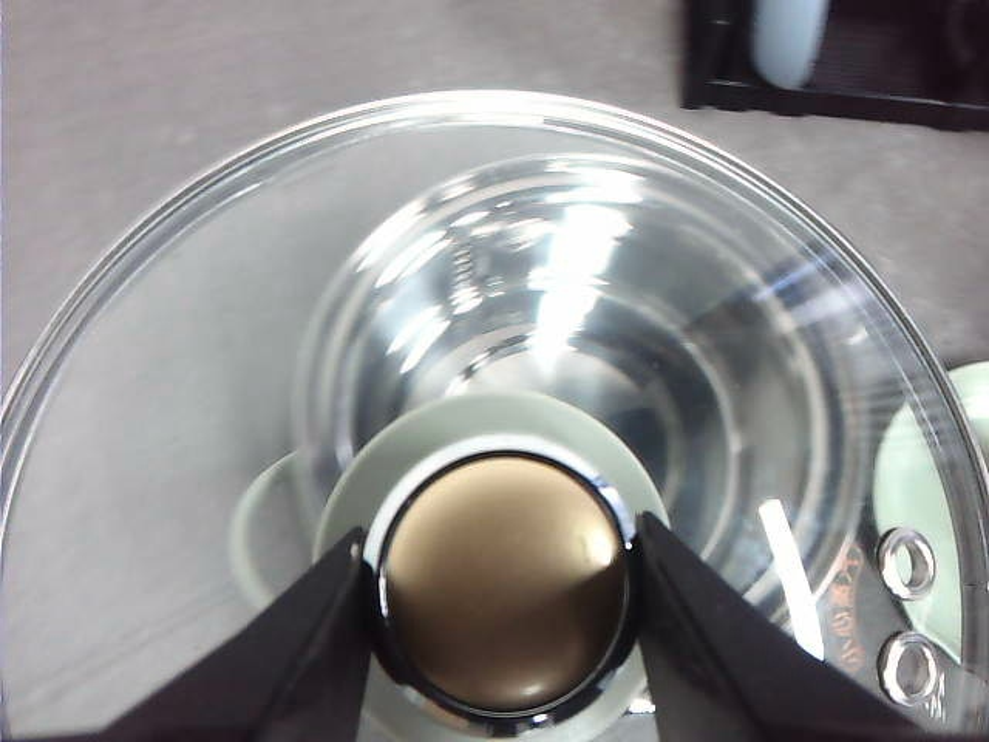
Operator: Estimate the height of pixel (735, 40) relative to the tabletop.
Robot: 2.4 in
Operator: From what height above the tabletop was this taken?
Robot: 16.7 in
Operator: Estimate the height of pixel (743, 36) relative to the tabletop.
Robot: 2.6 in
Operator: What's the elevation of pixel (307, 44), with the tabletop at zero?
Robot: 0.0 in
